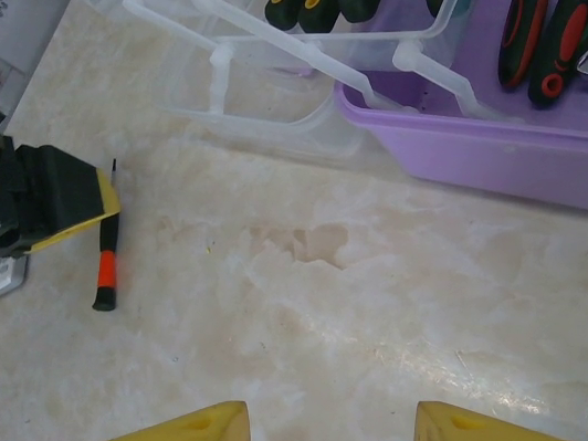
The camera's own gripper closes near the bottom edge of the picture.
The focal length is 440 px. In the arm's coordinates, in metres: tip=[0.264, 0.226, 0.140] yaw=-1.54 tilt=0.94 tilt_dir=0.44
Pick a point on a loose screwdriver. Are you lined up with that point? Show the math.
Loose screwdriver: pixel (106, 271)
Going straight down, the gripper lands at: (464, 426)
Gap right in the image ~ -0.260 m
Gap up in the image ~ 0.118 m
Image right, in the arm's axes = (cos(yaw), sin(yaw)) = (cos(-1.54), sin(-1.54)) = (0.031, -1.000)
Image up, in the arm's axes = (-sin(yaw), cos(yaw)) = (1.000, 0.031)
Move = gap right * image right + gap up * image up = -0.260 * (0.031, -1.000) + 0.118 * (1.000, 0.031) = (0.110, 0.264) m
New position = tip + move = (0.264, 0.226) + (0.110, 0.264) = (0.374, 0.490) m
Distance to move = sqrt(0.110**2 + 0.264**2) = 0.286 m
Lined up (within 0.02 m)? 0.286 >= 0.02, so no
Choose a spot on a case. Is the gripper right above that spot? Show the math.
Case: pixel (506, 155)
Going straight down, the gripper lands at: (464, 426)
Gap right in the image ~ 0.041 m
Gap up in the image ~ 0.100 m
Image right, in the arm's axes = (cos(yaw), sin(yaw)) = (cos(-1.54), sin(-1.54)) = (0.031, -1.000)
Image up, in the arm's axes = (-sin(yaw), cos(yaw)) = (1.000, 0.031)
Move = gap right * image right + gap up * image up = 0.041 * (0.031, -1.000) + 0.100 * (1.000, 0.031) = (0.101, -0.038) m
New position = tip + move = (0.264, 0.226) + (0.101, -0.038) = (0.365, 0.188) m
Distance to move = sqrt(0.101**2 + (-0.038)**2) = 0.108 m
Lined up (within 0.02 m)? 0.108 >= 0.02, so no
